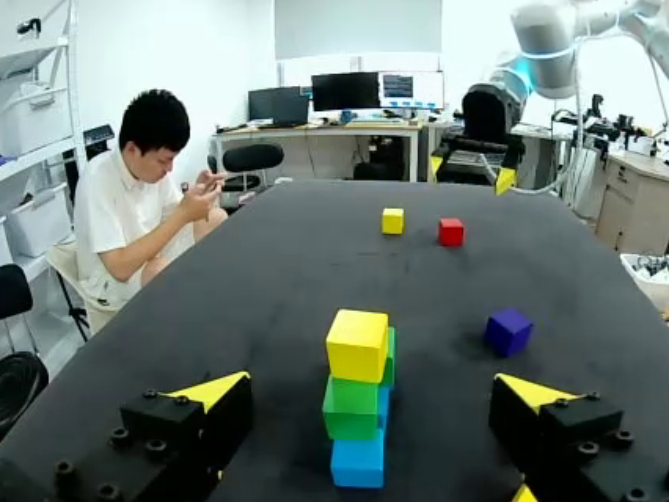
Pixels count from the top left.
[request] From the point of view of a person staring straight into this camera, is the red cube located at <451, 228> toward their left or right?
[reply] left
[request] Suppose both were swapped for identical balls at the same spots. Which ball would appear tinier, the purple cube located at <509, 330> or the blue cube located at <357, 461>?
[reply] the purple cube
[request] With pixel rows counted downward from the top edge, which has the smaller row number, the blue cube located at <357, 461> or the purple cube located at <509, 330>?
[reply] the purple cube
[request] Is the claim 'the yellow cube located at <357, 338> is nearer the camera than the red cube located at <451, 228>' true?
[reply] yes
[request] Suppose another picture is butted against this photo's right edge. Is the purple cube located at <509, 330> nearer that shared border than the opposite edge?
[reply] yes
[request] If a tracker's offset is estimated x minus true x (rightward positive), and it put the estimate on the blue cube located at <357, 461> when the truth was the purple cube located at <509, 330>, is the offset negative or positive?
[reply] negative
